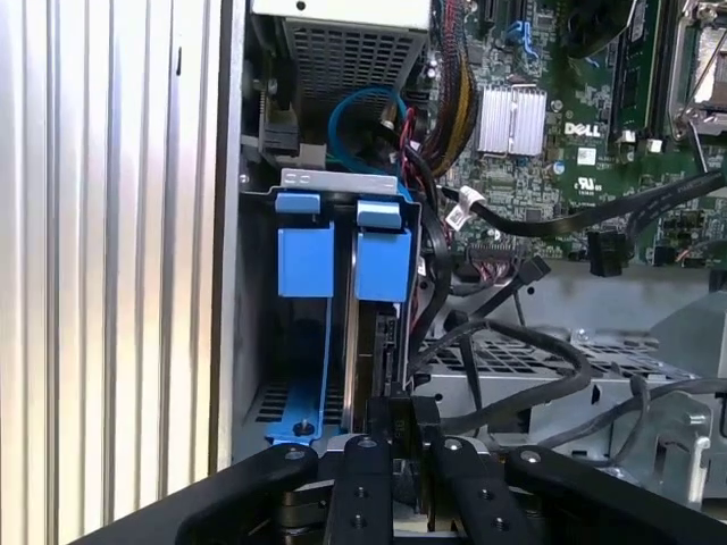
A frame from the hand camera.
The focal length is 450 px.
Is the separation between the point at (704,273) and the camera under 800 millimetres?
yes
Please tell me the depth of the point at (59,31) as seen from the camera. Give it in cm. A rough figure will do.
30 centimetres
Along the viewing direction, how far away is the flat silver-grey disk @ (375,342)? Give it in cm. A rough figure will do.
18 centimetres
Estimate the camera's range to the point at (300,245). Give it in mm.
171 millimetres
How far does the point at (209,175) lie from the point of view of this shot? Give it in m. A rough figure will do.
0.32 metres
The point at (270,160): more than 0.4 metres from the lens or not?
no
